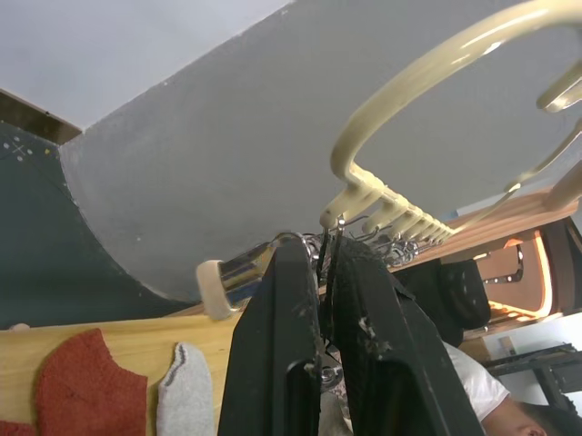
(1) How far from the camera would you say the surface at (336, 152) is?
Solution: 8.2 cm
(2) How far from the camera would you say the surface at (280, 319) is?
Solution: 6.5 cm
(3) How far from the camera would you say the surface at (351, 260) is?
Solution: 8.0 cm
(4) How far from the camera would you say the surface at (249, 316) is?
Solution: 6.9 cm
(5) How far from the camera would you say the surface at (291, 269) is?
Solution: 7.8 cm
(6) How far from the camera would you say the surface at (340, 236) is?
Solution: 8.9 cm
